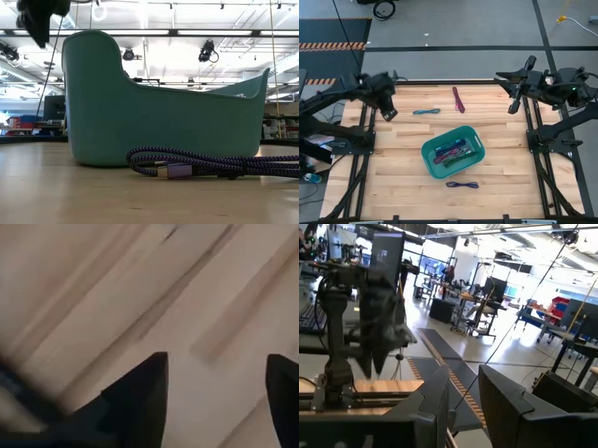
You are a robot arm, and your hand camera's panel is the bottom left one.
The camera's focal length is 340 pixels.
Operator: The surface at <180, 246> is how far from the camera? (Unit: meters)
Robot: Estimated at 0.335 meters.
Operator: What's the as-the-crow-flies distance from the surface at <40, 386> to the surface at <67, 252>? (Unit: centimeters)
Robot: My estimate is 14.0 centimeters.
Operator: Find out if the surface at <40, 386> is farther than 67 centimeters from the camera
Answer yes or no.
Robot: No.
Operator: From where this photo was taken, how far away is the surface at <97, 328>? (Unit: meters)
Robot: It's about 0.353 meters away.
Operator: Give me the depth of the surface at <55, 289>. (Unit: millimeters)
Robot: It's about 352 millimeters away.
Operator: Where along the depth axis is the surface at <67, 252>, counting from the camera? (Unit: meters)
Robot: It's 0.346 meters away.
